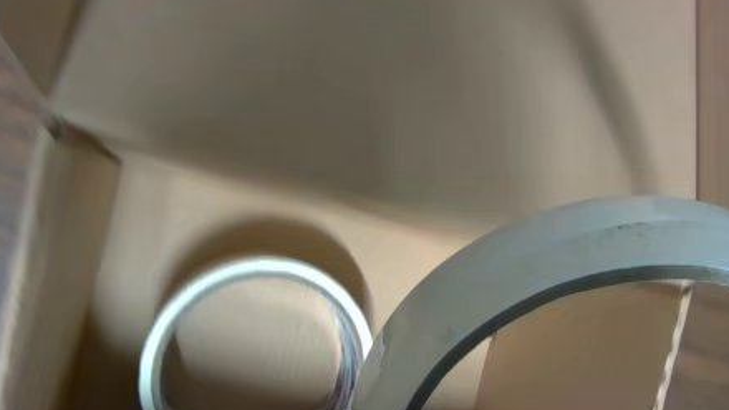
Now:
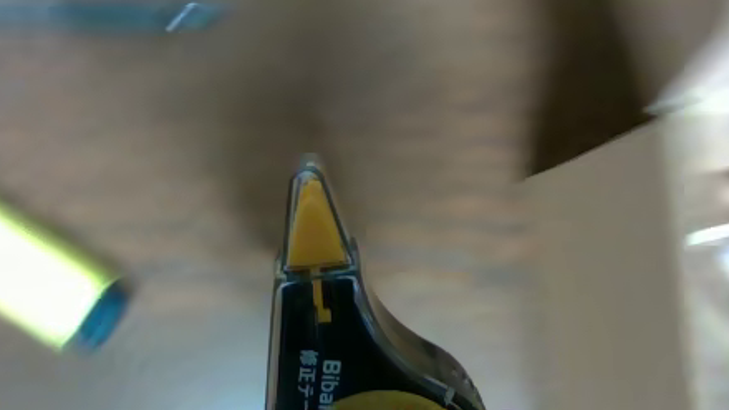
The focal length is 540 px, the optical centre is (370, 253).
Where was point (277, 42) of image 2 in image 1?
out of view
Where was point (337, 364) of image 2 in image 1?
moved
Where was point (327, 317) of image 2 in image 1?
moved
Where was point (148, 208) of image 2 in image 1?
out of view
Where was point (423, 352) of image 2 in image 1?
on the gripper
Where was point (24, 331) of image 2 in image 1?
out of view
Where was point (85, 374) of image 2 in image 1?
out of view
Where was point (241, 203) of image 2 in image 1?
out of view
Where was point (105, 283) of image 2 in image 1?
out of view
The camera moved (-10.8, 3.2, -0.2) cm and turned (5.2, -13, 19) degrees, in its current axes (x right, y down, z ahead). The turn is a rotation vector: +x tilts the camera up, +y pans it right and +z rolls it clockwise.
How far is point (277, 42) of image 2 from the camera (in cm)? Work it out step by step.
In image 1: out of view, so can't triangulate
Estimated depth ≈ 21.7 cm
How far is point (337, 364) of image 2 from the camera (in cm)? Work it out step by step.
In image 1: it moved, so can't triangulate
Estimated depth ≈ 8.0 cm
